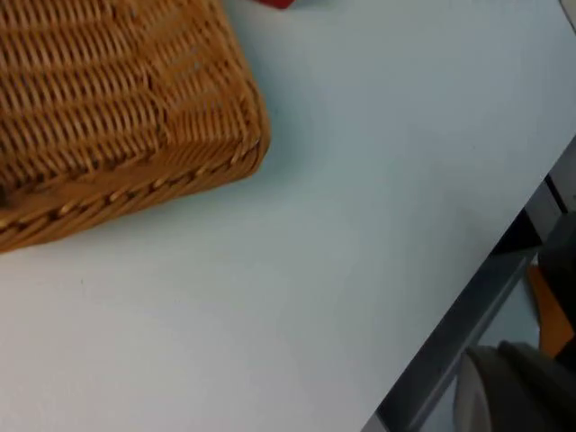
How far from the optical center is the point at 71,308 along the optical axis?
0.292 metres

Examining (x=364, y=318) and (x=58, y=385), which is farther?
(x=364, y=318)

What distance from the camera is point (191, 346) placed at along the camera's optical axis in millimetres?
326

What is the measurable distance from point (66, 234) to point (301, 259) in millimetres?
185

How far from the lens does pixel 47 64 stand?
312mm

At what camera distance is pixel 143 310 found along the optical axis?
31.4 centimetres

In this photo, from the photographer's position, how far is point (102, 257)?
0.308 m

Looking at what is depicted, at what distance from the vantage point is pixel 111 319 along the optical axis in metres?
0.302

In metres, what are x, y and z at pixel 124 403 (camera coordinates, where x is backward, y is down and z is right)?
(-0.296, 0.094, -0.089)

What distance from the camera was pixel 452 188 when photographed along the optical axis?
51.7 cm

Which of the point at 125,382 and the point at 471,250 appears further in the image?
the point at 471,250

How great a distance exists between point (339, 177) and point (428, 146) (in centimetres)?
12.5

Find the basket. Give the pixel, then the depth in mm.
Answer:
[136, 109], 337 mm

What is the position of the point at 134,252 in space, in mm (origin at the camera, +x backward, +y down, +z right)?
(-320, 15, -91)

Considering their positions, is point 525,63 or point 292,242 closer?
point 292,242

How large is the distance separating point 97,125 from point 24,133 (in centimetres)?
4.0

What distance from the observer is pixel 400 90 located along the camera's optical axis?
20.07 inches

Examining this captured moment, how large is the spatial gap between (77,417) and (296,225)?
187 mm

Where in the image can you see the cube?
[274, 3]
